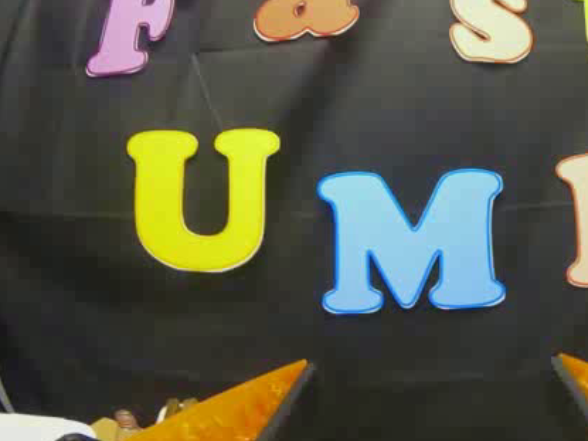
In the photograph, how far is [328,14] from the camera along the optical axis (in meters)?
0.90

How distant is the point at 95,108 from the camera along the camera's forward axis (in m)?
0.99

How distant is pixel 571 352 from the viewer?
2.460ft

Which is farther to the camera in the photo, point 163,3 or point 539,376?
point 163,3

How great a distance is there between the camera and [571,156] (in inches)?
30.55

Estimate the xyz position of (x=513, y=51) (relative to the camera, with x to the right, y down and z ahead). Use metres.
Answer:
(0.450, -0.408, 0.821)

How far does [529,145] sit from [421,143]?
220 millimetres

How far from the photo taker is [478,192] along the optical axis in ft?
2.66

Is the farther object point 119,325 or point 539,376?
point 119,325

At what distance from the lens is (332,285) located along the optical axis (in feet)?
2.82

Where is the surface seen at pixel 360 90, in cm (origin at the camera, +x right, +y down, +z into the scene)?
(12.6, -29.7, 87.8)

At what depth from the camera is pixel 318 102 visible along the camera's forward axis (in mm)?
892

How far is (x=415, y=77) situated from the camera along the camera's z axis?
85.8 cm

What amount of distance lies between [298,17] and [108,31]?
49.7 centimetres

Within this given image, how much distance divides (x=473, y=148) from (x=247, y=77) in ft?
1.64

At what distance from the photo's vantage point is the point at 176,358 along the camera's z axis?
3.025 feet

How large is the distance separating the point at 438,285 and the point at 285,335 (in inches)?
12.46

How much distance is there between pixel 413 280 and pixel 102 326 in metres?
0.70

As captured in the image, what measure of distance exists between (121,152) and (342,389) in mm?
724

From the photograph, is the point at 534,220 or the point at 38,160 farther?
the point at 38,160

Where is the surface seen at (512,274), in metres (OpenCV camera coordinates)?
(0.406, 0.125, 0.790)
